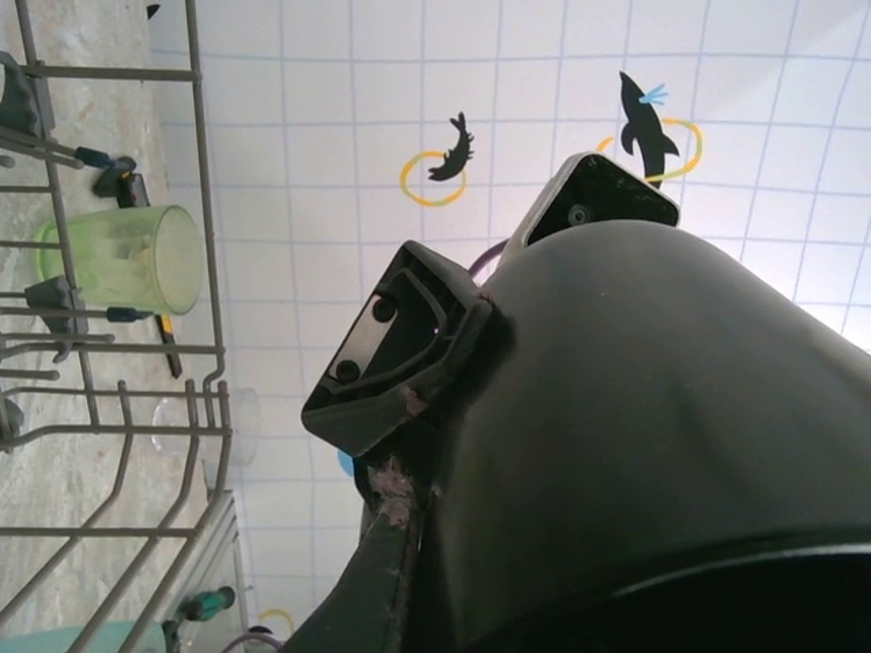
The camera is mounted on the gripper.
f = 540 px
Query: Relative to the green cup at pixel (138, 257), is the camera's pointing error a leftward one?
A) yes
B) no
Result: B
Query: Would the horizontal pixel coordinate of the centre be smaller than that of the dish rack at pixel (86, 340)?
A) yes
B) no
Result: B
